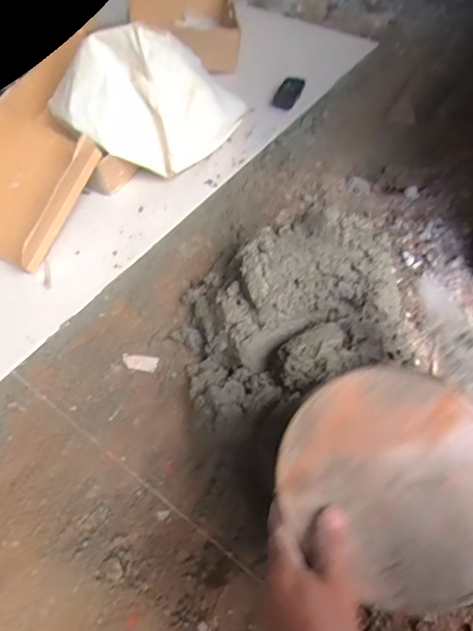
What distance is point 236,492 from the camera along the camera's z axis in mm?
572

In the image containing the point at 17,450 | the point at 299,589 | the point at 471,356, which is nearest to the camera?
the point at 299,589

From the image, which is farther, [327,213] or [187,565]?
[327,213]

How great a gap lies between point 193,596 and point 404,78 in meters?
1.175

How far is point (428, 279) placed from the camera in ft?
2.717

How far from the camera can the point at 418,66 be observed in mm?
1131

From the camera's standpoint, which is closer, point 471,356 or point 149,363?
point 471,356

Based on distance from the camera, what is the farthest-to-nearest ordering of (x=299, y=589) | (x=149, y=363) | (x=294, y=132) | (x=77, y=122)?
1. (x=294, y=132)
2. (x=77, y=122)
3. (x=149, y=363)
4. (x=299, y=589)

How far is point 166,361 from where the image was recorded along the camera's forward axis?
2.402 feet

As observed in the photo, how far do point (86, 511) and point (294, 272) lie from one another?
0.435 m

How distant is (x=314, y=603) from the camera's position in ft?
1.057

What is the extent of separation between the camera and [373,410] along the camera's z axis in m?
0.377

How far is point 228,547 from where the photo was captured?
570mm

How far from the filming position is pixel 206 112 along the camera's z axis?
2.987 ft

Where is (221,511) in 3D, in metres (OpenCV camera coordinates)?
(-0.019, 0.250, 0.580)

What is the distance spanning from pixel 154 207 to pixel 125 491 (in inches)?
20.06

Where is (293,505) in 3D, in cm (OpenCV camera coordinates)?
(4.9, 16.2, 38.7)

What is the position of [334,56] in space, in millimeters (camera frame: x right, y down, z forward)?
(243, -644, 1131)

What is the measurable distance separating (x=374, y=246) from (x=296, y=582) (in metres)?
0.511

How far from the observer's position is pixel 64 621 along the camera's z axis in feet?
1.739

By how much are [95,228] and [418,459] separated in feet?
2.260

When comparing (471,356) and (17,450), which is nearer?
(471,356)

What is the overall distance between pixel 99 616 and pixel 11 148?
0.744 metres
